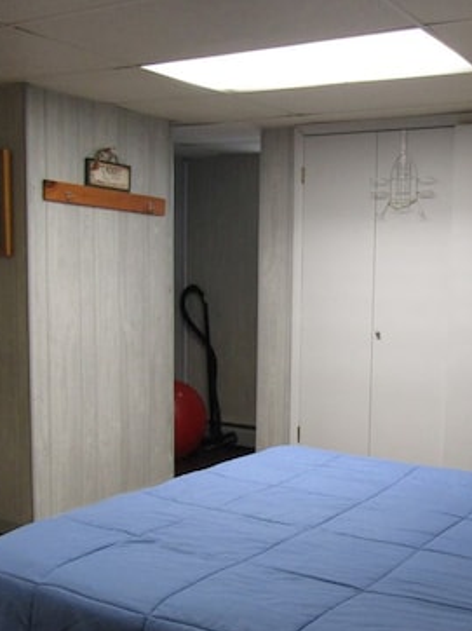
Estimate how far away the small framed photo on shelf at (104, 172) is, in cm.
444.1
